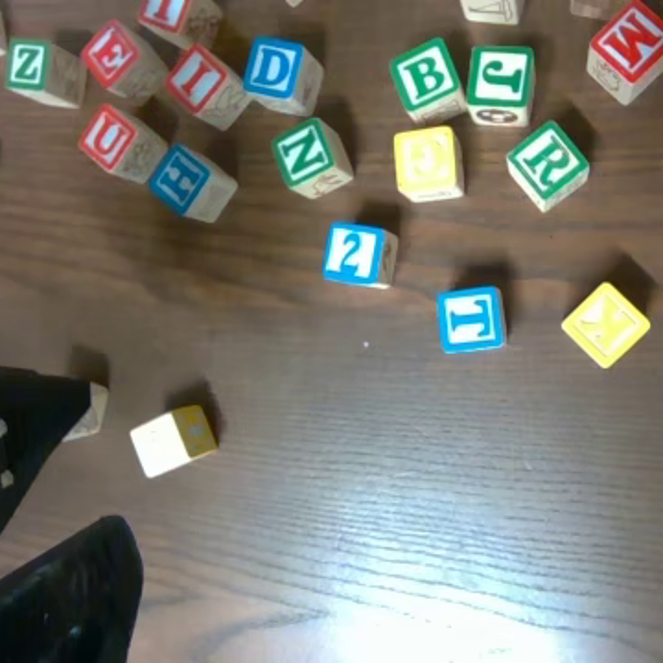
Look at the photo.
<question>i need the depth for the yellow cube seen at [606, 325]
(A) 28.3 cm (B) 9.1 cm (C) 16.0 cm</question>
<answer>(A)</answer>
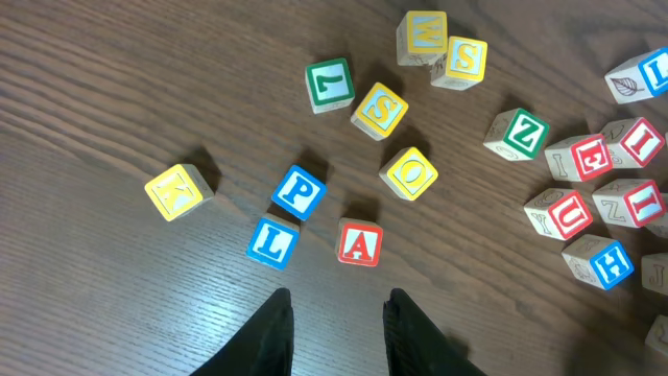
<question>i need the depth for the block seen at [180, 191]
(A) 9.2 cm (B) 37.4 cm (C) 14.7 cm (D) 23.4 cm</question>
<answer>(D)</answer>
